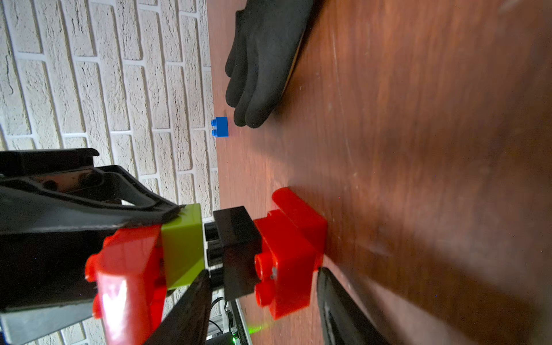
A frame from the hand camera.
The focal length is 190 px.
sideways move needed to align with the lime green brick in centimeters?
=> left by 4.7cm
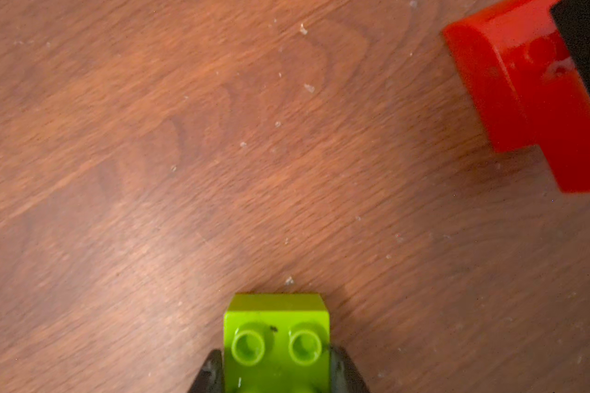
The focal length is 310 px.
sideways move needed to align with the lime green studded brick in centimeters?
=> left by 0.2cm
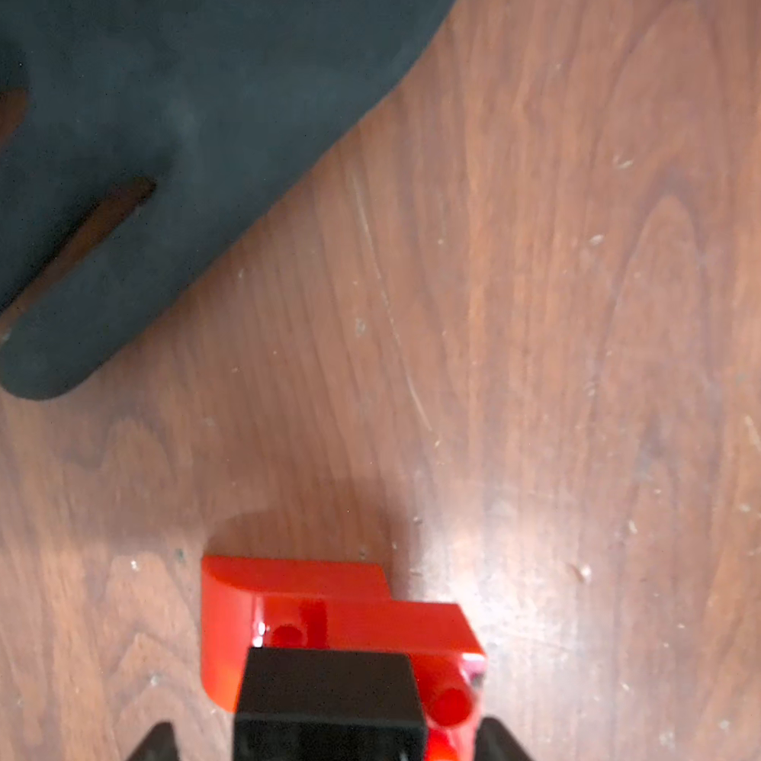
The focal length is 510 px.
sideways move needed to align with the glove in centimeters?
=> left by 2.5cm
